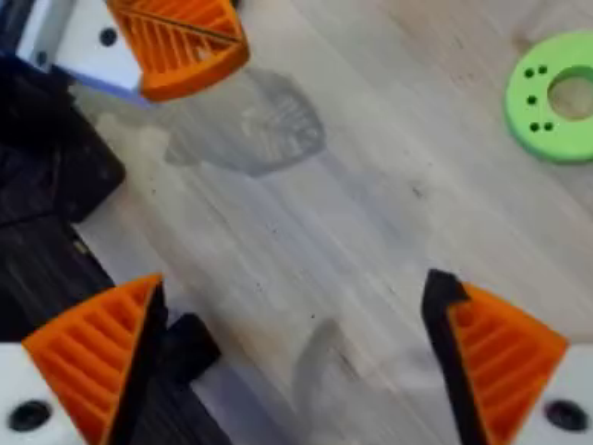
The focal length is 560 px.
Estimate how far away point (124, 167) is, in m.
0.49
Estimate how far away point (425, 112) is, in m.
0.42
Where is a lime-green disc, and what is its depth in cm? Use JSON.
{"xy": [586, 54], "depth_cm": 37.6}
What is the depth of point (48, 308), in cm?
143.1
